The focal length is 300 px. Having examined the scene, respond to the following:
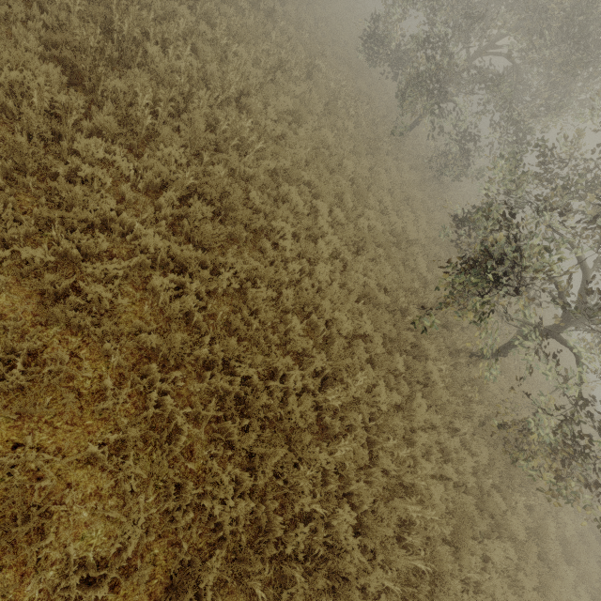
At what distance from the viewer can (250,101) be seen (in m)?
8.86

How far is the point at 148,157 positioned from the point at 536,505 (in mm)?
14149

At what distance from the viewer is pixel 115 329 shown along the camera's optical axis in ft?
14.3

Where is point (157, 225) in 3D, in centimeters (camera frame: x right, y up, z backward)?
(-270, 141, -567)

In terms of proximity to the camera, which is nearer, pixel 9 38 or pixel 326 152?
pixel 9 38

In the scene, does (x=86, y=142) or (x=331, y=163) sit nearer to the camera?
(x=86, y=142)

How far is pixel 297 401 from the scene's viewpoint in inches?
223

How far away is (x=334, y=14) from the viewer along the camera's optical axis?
68.3 feet

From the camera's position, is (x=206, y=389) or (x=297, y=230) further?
(x=297, y=230)

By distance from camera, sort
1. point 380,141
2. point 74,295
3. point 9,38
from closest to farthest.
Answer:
point 74,295, point 9,38, point 380,141

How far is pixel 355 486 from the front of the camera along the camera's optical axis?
18.7 feet

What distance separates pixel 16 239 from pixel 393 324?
8585 millimetres

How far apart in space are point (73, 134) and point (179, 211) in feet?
6.93

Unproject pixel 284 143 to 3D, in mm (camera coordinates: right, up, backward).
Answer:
(-528, 5050, -9648)

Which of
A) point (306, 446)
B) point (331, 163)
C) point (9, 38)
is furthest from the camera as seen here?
point (331, 163)

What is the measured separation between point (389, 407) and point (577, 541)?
29.9ft

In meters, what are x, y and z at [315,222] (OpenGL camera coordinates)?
(0.45, 2.28, -8.73)

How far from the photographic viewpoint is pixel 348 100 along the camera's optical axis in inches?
564

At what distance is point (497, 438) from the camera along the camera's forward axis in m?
9.97

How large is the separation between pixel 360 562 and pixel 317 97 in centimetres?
1431

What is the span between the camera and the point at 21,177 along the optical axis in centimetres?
459

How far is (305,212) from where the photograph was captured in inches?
322

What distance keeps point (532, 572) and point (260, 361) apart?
934 centimetres
